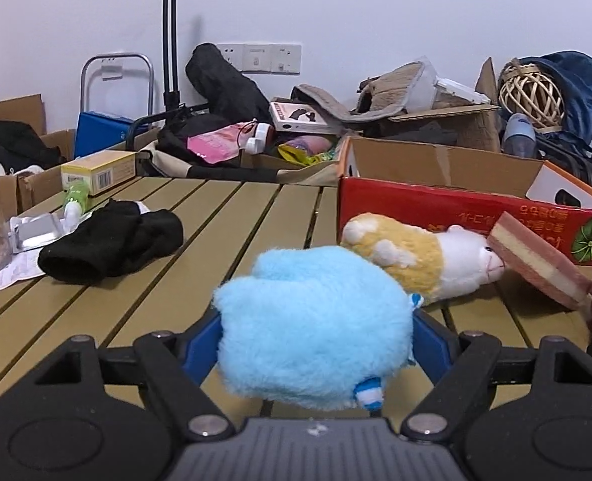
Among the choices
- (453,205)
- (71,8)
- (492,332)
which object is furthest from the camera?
(71,8)

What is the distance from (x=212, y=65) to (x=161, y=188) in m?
0.570

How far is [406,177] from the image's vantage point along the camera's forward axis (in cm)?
55.0

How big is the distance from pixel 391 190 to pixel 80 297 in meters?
0.291

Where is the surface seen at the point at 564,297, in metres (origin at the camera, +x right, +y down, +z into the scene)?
(0.217, 0.049, 0.244)

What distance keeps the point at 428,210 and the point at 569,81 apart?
0.796 m

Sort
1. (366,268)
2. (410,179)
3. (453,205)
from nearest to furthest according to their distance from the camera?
(366,268) → (453,205) → (410,179)

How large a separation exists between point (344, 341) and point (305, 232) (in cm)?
28.2

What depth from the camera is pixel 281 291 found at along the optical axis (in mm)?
138

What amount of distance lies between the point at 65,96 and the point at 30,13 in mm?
412

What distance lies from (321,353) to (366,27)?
1046mm

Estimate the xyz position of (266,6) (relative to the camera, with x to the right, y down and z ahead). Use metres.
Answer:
(-0.096, -0.678, 0.935)

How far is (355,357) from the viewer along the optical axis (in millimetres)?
123

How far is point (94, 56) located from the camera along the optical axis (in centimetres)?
102.2

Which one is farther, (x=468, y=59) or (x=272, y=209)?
(x=468, y=59)

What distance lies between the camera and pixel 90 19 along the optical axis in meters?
0.983

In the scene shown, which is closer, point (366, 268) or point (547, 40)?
point (366, 268)

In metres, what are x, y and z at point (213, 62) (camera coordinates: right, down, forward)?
(-0.234, -0.488, 0.939)

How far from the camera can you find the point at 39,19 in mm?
979

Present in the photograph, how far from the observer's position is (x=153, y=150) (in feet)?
2.273

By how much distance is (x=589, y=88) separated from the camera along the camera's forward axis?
2.333ft

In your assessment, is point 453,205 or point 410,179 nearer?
point 453,205

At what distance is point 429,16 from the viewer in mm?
882
